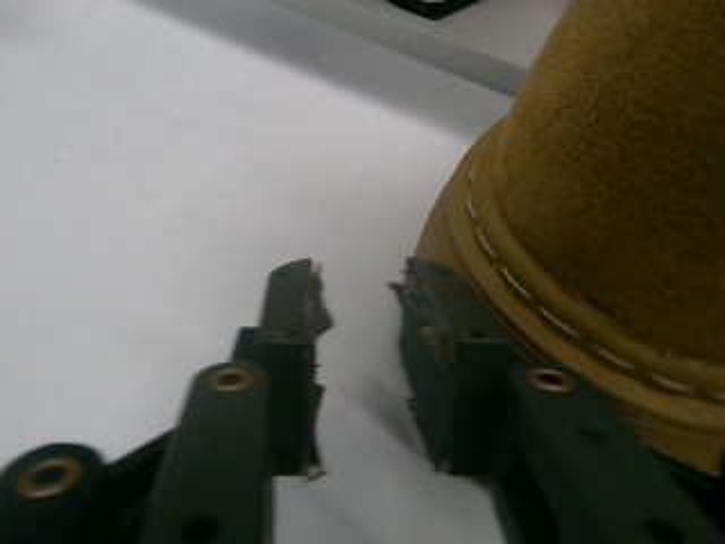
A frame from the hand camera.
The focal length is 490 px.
Q: What's the depth to pixel [615, 418]?
A. 3.7 cm
B. 18.4 cm
C. 6.3 cm
D. 10.8 cm
A: C
Q: Range to pixel [678, 234]?
A. 5.3 cm
B. 7.5 cm
A: B
Q: Is it the case that pixel [91, 341] is closer to the camera than pixel [692, 307]?
A. No
B. Yes
A: A
Q: So how far is pixel [499, 316] from pixel [91, 341]?
A. 24.2 cm
B. 11.4 cm
A: B
Q: Measure how far pixel [692, 307] and pixel [363, 295] are from each other.
A. 12.9 cm
B. 8.5 cm
A: B
Q: When you look at this picture and think about how far things are from the camera, which would you say is nearer, pixel [590, 436] or pixel [363, 295]?
A. pixel [363, 295]
B. pixel [590, 436]
A: B
